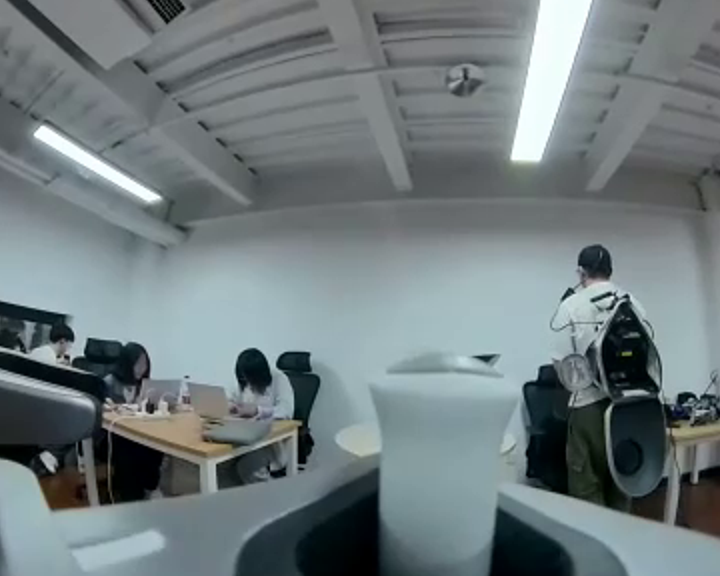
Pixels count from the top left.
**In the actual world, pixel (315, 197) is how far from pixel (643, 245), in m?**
3.04 m

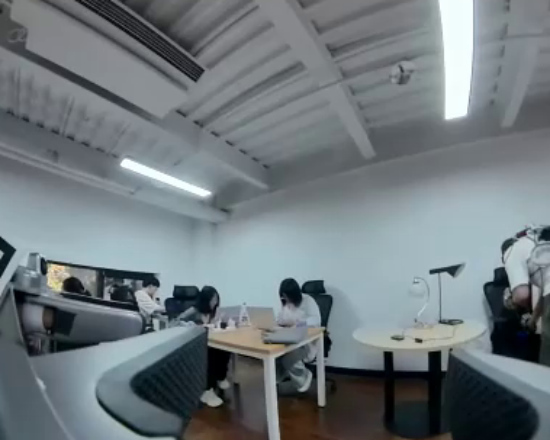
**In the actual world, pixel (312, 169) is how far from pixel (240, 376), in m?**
2.84 m

